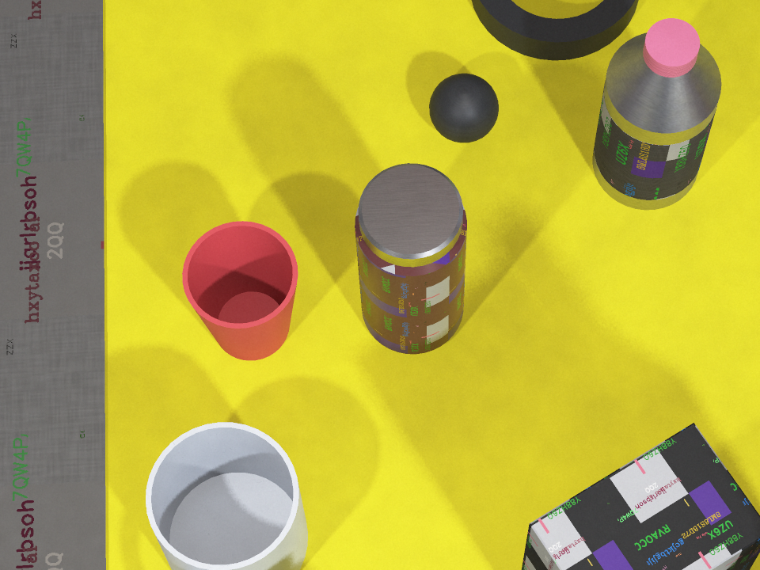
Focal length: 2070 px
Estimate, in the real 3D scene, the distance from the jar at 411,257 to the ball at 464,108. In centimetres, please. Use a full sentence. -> The distance of the jar at 411,257 from the ball at 464,108 is about 18.1 cm.
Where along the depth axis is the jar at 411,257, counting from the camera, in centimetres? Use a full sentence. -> The image puts the jar at 411,257 at a depth of 109.9 cm.
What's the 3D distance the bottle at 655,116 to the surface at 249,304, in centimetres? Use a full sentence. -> In the real scene, the bottle at 655,116 and the surface at 249,304 are separated by 26.9 cm, point to point.
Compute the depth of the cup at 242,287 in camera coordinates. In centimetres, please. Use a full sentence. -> The cup at 242,287 appears at a camera distance of 124.3 cm.
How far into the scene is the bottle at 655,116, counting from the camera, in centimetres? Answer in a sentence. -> The distance from the camera to the bottle at 655,116 comes out to 116.3 cm.
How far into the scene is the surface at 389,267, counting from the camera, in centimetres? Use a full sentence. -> The estimated depth of the surface at 389,267 from the camera is 111.5 cm.
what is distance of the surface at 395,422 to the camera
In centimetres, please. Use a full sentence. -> Along the camera's viewing axis, the surface at 395,422 is 122.0 cm out.
